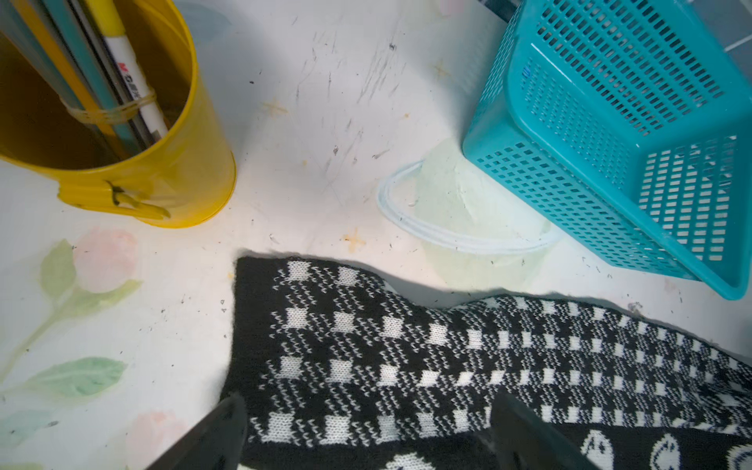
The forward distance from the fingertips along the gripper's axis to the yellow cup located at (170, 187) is 0.08 m.
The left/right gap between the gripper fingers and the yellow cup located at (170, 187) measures 0.11 m to the left.
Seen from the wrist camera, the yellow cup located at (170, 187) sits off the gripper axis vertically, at 0.05 m up.
